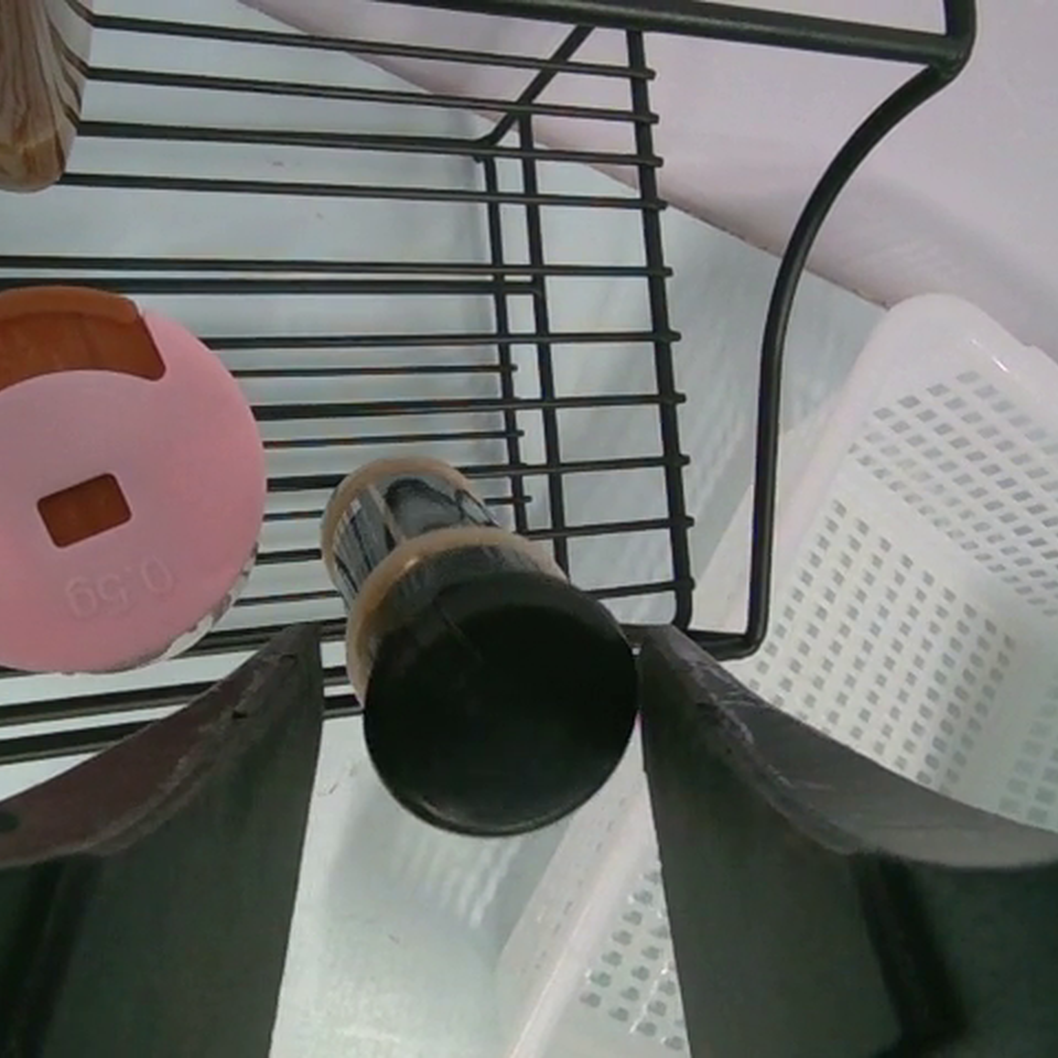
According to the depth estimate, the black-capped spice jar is 5 in from the camera.
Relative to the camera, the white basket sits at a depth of 19 in.
